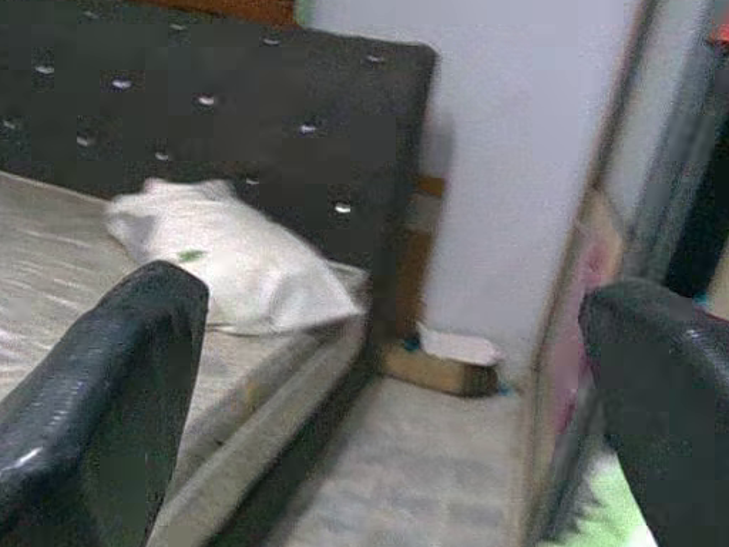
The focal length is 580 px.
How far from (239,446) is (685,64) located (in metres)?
0.860

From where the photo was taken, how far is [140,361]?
2.74 inches

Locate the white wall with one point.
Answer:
(536,103)

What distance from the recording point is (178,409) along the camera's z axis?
0.087 meters

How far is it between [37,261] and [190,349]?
983 mm

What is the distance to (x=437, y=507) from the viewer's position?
43.41 inches

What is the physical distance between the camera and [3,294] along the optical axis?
82.6 centimetres

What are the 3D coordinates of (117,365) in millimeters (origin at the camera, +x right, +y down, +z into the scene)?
(-28, 11, 66)

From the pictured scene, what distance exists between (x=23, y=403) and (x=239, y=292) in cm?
95.0

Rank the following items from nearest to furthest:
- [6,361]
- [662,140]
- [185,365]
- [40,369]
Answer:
[40,369] < [185,365] < [6,361] < [662,140]

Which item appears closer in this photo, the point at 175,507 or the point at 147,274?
the point at 147,274

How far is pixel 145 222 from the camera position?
3.383ft

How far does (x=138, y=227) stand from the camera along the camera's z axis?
1.047 meters

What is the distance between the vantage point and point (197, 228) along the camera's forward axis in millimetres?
1006

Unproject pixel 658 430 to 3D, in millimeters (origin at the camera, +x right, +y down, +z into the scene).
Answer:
(40, 22, 81)

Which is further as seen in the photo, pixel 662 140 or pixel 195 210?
pixel 195 210

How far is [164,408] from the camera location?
79mm

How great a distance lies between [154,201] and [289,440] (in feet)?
1.653

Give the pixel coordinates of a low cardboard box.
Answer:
(440, 365)
